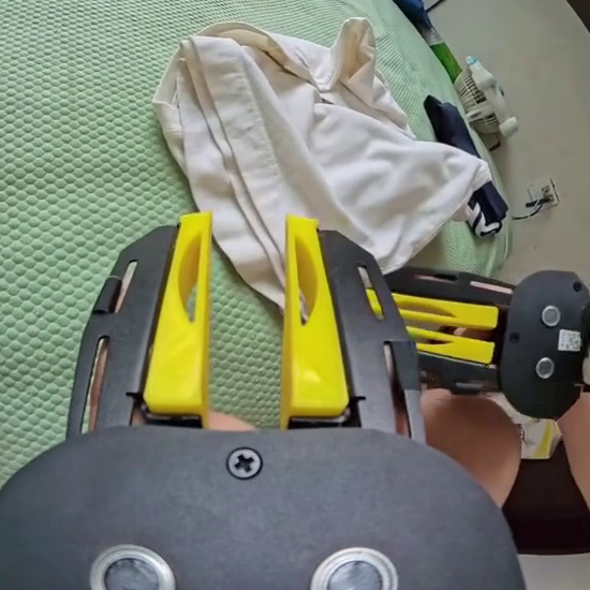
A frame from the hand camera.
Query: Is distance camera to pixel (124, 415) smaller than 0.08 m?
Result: Yes
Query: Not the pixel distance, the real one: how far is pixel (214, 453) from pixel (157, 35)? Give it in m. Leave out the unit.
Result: 0.340
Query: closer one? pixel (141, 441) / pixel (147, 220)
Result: pixel (141, 441)
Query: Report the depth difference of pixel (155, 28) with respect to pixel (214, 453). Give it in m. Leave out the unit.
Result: 0.145
